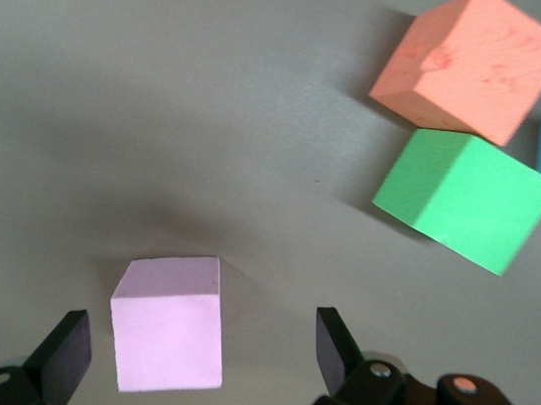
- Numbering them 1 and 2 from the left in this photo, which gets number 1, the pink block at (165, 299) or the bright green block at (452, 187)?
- The pink block.
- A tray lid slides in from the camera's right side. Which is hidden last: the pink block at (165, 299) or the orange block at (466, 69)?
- The pink block.
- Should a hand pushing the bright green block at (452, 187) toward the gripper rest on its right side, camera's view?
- Yes.
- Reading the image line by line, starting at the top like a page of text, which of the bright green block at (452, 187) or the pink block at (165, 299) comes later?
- The pink block.
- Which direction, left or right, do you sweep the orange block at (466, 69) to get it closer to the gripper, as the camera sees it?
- Left.
